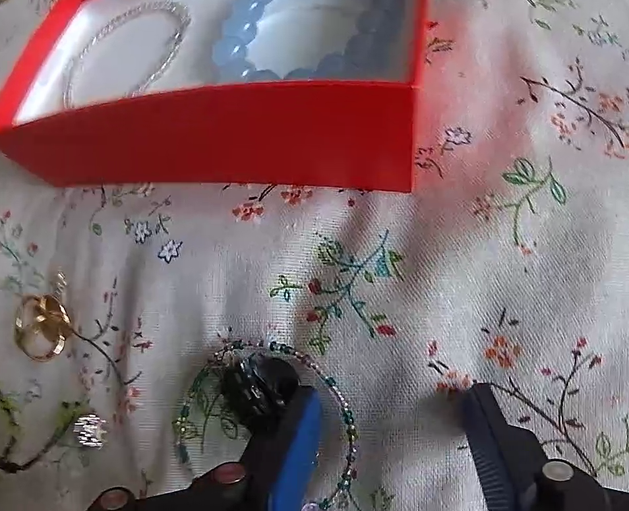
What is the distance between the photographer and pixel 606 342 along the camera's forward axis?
10.1 cm

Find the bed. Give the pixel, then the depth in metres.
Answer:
[622,238], 0.108 metres

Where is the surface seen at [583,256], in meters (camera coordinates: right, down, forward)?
(0.085, -0.001, 0.110)

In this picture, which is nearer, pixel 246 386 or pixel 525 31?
pixel 246 386

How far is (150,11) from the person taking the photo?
14.9cm

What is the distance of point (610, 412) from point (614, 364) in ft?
0.05

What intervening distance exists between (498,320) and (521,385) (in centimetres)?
2.1

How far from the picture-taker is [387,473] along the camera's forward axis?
10.8 cm

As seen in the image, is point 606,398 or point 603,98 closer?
point 606,398

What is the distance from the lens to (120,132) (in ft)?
0.40

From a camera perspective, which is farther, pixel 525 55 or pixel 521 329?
pixel 525 55

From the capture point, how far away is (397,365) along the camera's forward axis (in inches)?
4.55

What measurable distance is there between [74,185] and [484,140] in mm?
182

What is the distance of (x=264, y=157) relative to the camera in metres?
0.13

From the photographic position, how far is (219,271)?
0.456 feet

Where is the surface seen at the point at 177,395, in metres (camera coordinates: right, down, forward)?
(-0.050, 0.047, 0.131)

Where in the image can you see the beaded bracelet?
(349, 425)

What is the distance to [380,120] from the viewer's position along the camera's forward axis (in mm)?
100

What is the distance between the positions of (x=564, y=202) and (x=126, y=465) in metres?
0.18
